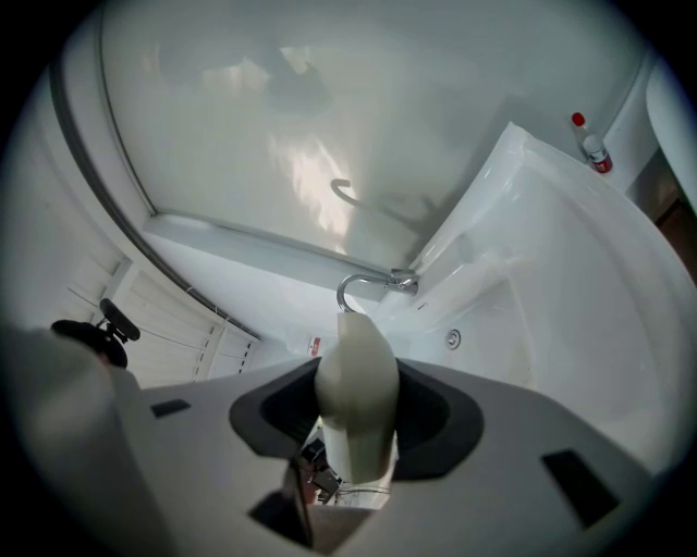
From where this photo was taken, how far away is the point at (420,321) (inches)?
=> 23.0in
checking depth order, the point at (221,175) or the point at (484,269) nearer the camera?
=> the point at (484,269)
Seen from the camera, which is farther off, the point at (312,226) or the point at (307,312)?
=> the point at (307,312)
Would you say the point at (206,356) or the point at (256,337) is farther from the camera?
=> the point at (256,337)
How long would a straight line from the point at (221,175) to the point at (420,321) be (inches)?
=> 38.9in
